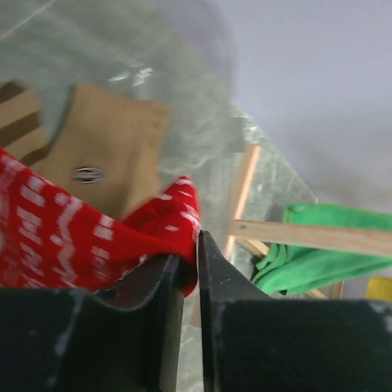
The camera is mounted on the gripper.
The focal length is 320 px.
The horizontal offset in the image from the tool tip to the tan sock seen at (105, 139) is 8.1 cm left.
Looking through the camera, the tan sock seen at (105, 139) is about 27.1 cm away.
